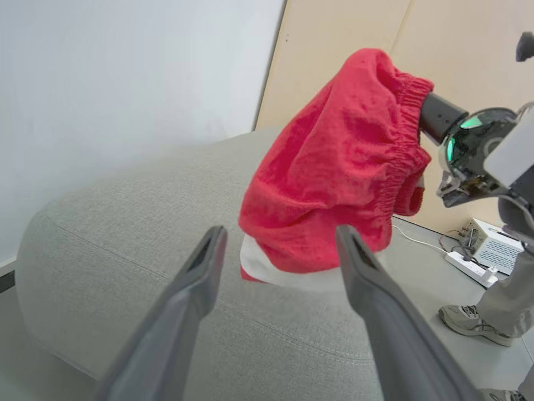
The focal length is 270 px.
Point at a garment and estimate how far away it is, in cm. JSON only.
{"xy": [339, 166], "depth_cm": 15.7}
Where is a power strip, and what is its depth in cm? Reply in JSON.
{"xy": [467, 265], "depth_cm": 130.6}
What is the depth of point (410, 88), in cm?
17.8
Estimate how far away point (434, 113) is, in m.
0.180
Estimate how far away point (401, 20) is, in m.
1.191
